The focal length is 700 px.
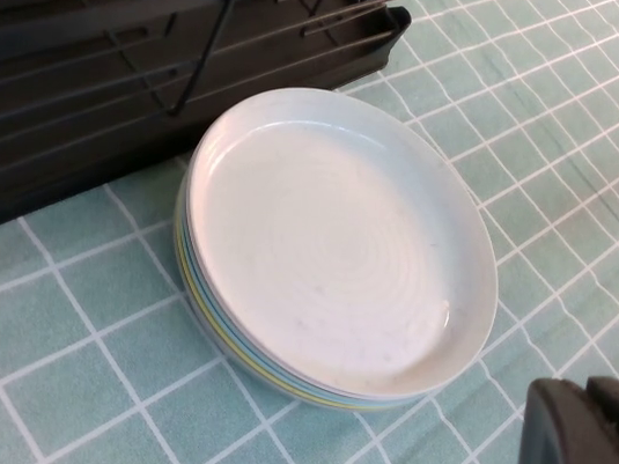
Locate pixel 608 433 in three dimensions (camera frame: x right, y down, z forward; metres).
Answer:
(0.040, 0.027, 0.093)

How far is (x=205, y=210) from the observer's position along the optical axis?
0.381 m

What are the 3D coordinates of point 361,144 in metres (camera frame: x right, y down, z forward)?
(0.034, -0.057, 0.460)

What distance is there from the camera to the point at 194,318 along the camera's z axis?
38.5 centimetres

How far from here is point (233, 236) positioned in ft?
1.271

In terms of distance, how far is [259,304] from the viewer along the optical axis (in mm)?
372

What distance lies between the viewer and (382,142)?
46.2 cm

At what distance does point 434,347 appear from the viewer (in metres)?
0.404

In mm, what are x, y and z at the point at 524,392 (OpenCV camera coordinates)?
(143, 107, 465)

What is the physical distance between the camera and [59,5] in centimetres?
44.3

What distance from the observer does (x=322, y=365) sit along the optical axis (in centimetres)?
36.8

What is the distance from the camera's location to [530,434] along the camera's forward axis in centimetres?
11.1
